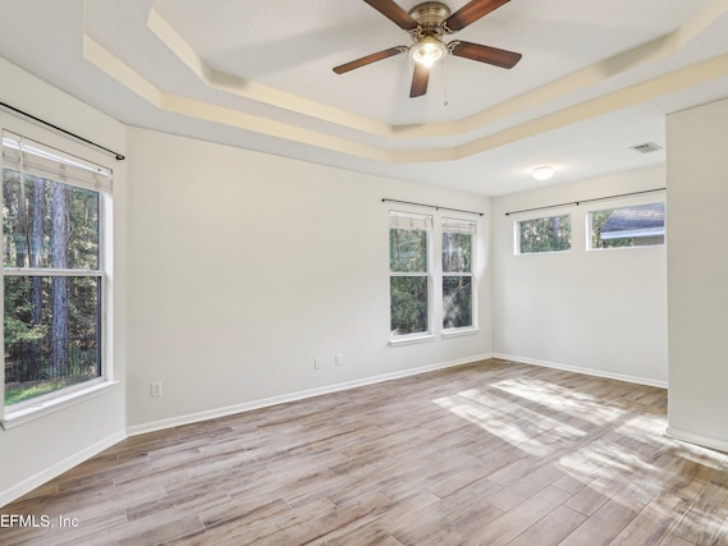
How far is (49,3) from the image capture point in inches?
69.0

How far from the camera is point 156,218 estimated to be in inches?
128

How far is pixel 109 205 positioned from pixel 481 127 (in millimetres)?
3341

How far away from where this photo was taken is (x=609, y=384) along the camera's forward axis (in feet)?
15.5

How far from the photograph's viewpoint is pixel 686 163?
312 centimetres

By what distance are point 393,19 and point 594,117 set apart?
6.81 feet

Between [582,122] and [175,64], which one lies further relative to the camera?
[582,122]

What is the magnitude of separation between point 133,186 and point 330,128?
182 centimetres

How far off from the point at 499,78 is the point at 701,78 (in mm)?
1295

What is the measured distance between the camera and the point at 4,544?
71.4 inches

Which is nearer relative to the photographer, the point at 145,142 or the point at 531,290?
the point at 145,142

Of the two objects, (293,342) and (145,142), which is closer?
(145,142)

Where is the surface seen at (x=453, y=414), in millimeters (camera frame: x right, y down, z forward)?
(841, 1346, 3661)

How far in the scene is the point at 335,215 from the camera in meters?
4.45

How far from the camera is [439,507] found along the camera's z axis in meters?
2.19

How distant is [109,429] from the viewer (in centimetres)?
289

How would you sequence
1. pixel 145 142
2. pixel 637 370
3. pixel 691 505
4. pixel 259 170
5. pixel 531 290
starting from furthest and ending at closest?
pixel 531 290
pixel 637 370
pixel 259 170
pixel 145 142
pixel 691 505

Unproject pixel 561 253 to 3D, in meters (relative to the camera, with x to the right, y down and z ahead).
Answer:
(2.76, -0.27, 5.51)

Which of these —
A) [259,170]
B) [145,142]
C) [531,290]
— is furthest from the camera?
[531,290]

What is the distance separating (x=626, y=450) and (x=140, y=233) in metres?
4.20

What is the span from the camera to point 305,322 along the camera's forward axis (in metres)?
4.15

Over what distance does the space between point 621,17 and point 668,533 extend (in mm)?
2856

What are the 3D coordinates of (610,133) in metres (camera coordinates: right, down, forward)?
(2.23, -1.27, 3.57)
